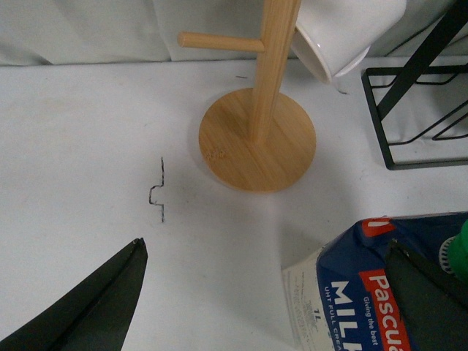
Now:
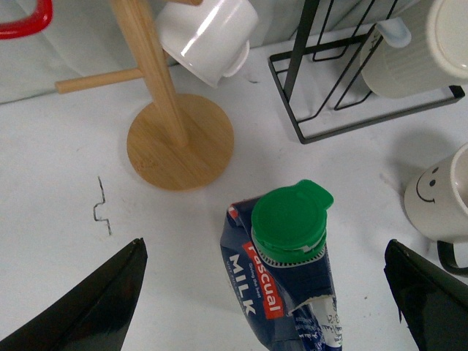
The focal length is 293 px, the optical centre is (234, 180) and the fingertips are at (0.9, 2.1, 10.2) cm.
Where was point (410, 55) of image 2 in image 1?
out of view
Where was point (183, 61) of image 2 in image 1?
[312, 40]
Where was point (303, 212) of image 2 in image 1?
out of view
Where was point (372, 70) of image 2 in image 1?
out of view
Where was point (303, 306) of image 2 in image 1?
out of view
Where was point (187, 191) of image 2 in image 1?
[255, 193]
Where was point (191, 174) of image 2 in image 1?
[263, 175]
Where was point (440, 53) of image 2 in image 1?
out of view
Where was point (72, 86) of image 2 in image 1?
[195, 41]
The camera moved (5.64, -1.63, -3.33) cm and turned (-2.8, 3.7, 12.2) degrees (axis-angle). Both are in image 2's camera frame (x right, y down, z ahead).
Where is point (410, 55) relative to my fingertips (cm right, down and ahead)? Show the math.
Same point in image 1: out of view, so can't triangulate
Depth ≈ 23.8 cm
Right of the camera ≈ 14.5 cm
Down from the camera ≈ -10.3 cm
Offset = (right, down, depth) − fingertips = (14.5, -10.3, 23.8) − (0.9, 2.1, 10.2) = (13.6, -12.4, 13.6) cm
If I closed now, would that point be between the fingertips? no
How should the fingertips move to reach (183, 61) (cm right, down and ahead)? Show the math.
Same point in image 1: (312, 40)
Lens distortion: small
With the camera's turn undone = (312, 40) rotated by (2.8, -3.7, -12.2) degrees = (261, 12)
Shift in x = 261 − 183 = 78 px
Pixels from centre = 261 − 234 = 27 px
Depth = (focal length × move right − pixels from centre × move ahead) ÷ shift = (293 × 5.64 − 27 × (-3.33)) ÷ 78 = (1652.52 − (-89.91)) ÷ 78 = 1742.43 ÷ 78 = 22.3 cm
Right of the camera = (x − centre x) × depth ÷ focal length = (183 − 234) × 22.3 ÷ 293 = -3.9 cm
Down from the camera = (y − centre y) × depth ÷ focal length = (61 − 180) × 22.3 ÷ 293 = -9.1 cm
Offset = (right, down, depth) − fingertips = (-3.9, -9.1, 22.3) − (0.9, 2.1, 10.2) = (-4.8, -11.2, 12.1) cm
If I closed now, would that point be between the fingertips? no
